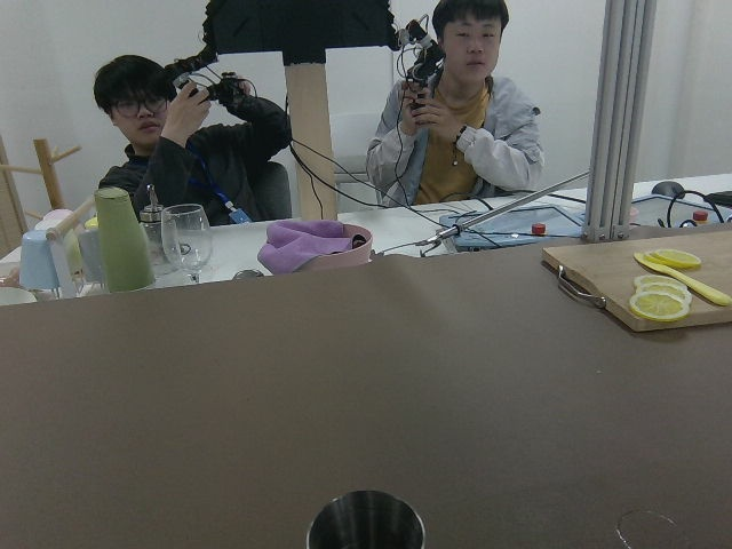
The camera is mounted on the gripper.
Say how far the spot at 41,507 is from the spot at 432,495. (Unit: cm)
I get 28.5 centimetres.
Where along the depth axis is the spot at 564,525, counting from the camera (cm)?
Looks like 35.0 centimetres.
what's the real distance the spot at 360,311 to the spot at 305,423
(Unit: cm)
Around 22.0 centimetres.
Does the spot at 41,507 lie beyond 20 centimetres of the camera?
Yes
